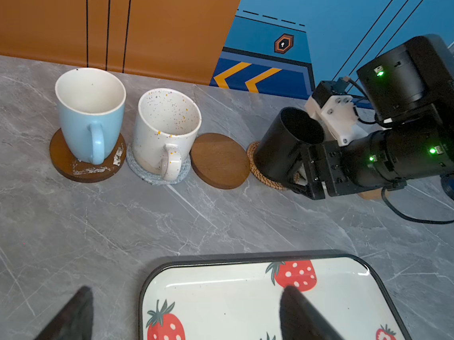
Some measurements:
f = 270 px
Work out how far the gripper fingertips are from the grey-white woven round coaster at x=146, y=173.
32.4 cm
The tan rattan round coaster at x=257, y=166 — how far ahead of the fingertips along the approach axis?
35.5 cm
To get my fingers lined up with the tan rattan round coaster at x=257, y=166, which way and how far do I move sideways?
13.0 cm to the right
